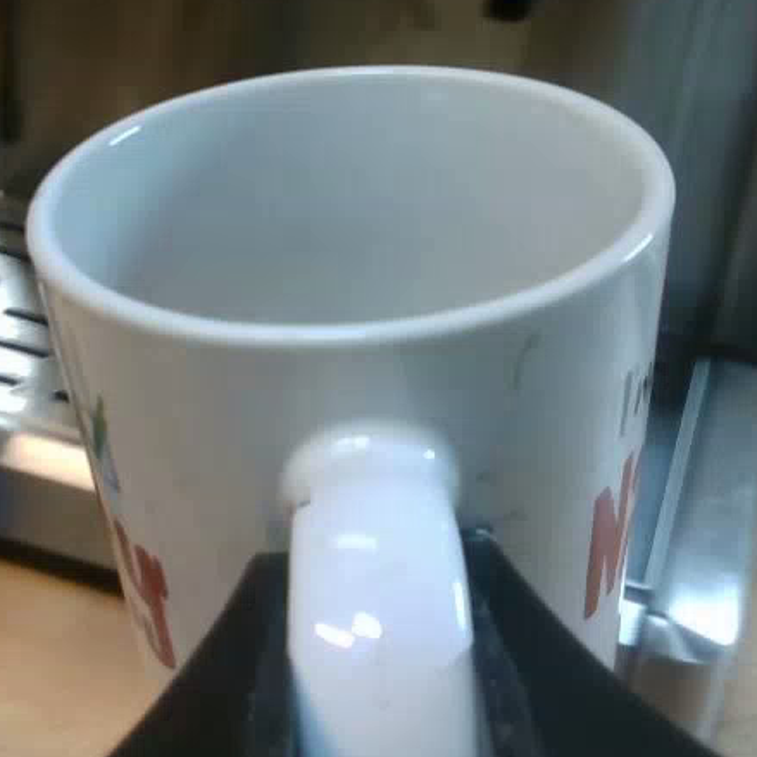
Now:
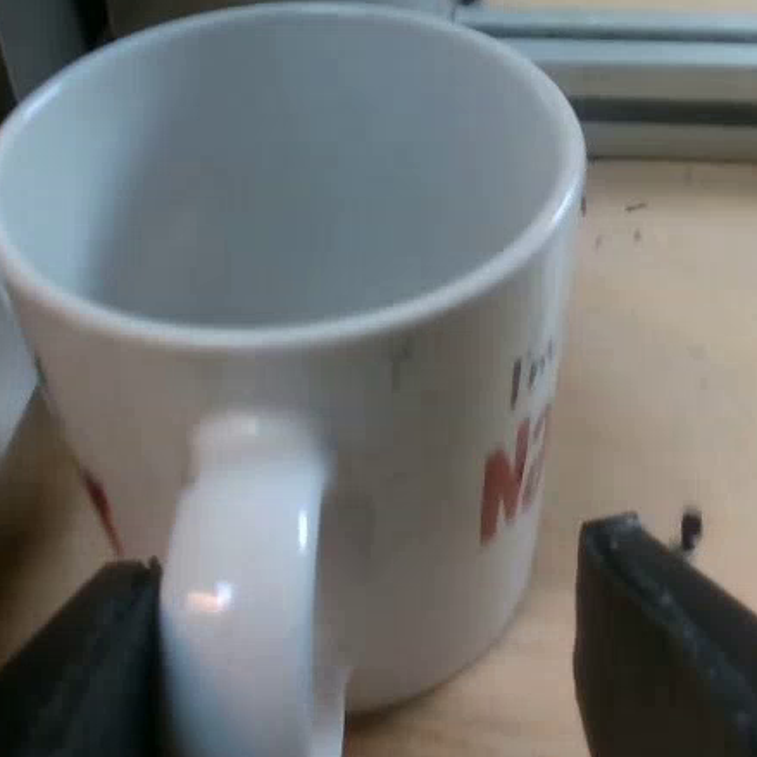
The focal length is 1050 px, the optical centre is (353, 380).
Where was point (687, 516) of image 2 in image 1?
out of view
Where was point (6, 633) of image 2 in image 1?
[751, 692]
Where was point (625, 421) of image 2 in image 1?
out of view
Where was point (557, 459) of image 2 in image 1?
out of view
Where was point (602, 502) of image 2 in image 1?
out of view
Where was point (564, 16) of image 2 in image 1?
out of view
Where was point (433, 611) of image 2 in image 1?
out of view
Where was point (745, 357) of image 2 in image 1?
out of view
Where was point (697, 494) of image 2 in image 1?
out of view
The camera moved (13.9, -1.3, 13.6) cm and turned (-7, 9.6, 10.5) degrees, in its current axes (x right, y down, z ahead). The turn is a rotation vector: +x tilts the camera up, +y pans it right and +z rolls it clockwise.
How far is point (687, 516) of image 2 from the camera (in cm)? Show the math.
Match in image 1: out of view, so can't triangulate
Estimated depth ≈ 21.2 cm
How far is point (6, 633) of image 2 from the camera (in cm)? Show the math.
Match in image 1: (751, 692)
Lens distortion: small
Without the rotation = (751, 692) rotated by (7, -9.6, -10.5) degrees = (588, 489)
Parallax in x = 588 − 6 = 582 px
Pixels from centre = 588 − 353 = 235 px
Depth = (focal length × move right − pixels from centre × move ahead) ÷ parallax = (1050 × 13.9 − 235 × 13.6) ÷ 582 = (14595 − 3196) ÷ 582 = 11399 ÷ 582 = 19.6 cm
